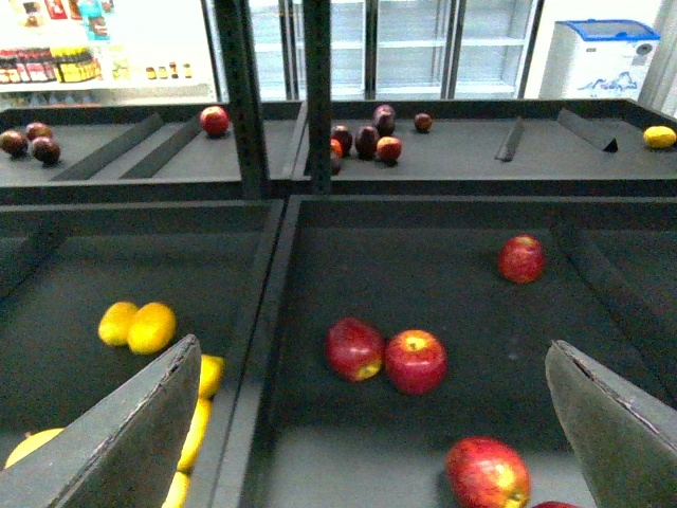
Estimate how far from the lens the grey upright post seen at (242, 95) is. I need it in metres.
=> 0.796 m
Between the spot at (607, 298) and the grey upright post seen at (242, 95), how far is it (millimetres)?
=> 752 mm
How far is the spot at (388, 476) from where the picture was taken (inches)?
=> 19.0 in
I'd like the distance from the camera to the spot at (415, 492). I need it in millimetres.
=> 461 mm
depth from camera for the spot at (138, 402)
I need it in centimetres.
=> 7.5 cm
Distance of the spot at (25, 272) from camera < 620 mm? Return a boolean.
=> false
